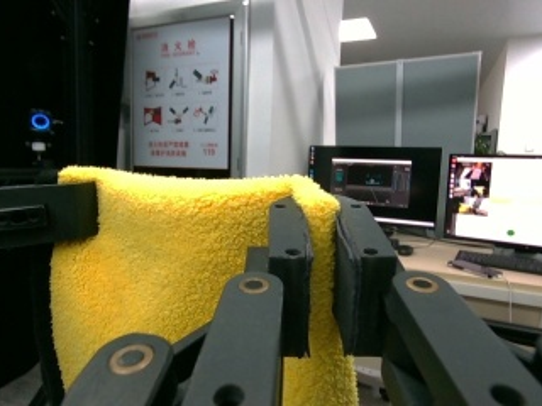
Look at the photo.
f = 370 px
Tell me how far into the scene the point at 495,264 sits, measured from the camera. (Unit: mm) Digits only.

1257

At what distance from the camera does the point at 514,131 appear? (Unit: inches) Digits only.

121.3

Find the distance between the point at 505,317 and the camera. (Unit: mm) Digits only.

1120

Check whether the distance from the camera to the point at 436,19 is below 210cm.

Nope.

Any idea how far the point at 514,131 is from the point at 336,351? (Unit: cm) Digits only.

369.9

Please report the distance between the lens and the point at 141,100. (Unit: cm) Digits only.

166.7

